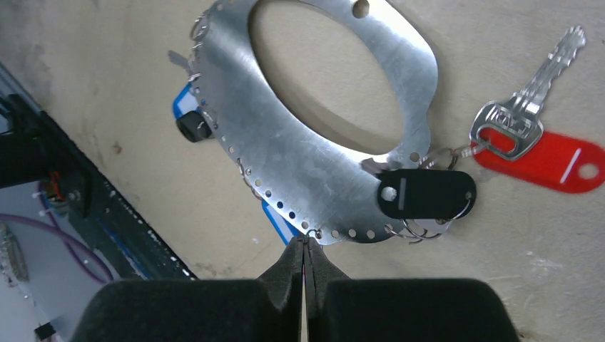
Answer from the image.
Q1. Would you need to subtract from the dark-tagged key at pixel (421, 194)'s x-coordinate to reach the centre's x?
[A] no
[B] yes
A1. B

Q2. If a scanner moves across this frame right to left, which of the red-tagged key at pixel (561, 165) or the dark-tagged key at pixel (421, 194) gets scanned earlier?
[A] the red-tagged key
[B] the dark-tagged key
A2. A

